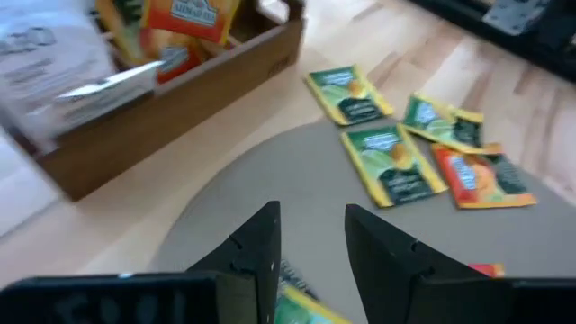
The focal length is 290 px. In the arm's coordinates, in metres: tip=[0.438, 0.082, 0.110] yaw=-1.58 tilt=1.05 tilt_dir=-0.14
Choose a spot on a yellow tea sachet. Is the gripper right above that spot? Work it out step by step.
Yellow tea sachet: at (448, 125)
Spot straight below the gripper: (275, 288)
Gap right in the image ≈ 0.164 m
Gap up in the image ≈ 0.157 m
Image right, in the arm's axes = (cos(yaw), sin(yaw)) = (cos(-1.58), sin(-1.58)) = (-0.009, -1.000)
Image up, in the arm's axes = (-sin(yaw), cos(yaw)) = (1.000, -0.009)
Move = gap right × image right + gap up × image up = 0.164 × (-0.009, -1.000) + 0.157 × (1.000, -0.009) = (0.156, -0.165) m
New position = tip + move = (0.438, 0.082) + (0.156, -0.165) = (0.594, -0.083) m
Length of the move = √(0.156² + (-0.165)²) = 0.227 m
Lined up (within 0.02 m)? 0.227 ≥ 0.02, so no
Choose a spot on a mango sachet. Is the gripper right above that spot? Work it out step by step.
Mango sachet: at (400, 179)
Spot straight below the gripper: (275, 288)
Gap right in the image ≈ 0.099 m
Gap up in the image ≈ 0.088 m
Image right, in the arm's axes = (cos(yaw), sin(yaw)) = (cos(-1.58), sin(-1.58)) = (-0.009, -1.000)
Image up, in the arm's axes = (-sin(yaw), cos(yaw)) = (1.000, -0.009)
Move = gap right × image right + gap up × image up = 0.099 × (-0.009, -1.000) + 0.088 × (1.000, -0.009) = (0.087, -0.100) m
New position = tip + move = (0.438, 0.082) + (0.087, -0.100) = (0.525, -0.018) m
Length of the move = √(0.087² + (-0.100)²) = 0.133 m
Lined up (within 0.02 m)? 0.133 ≥ 0.02, so no
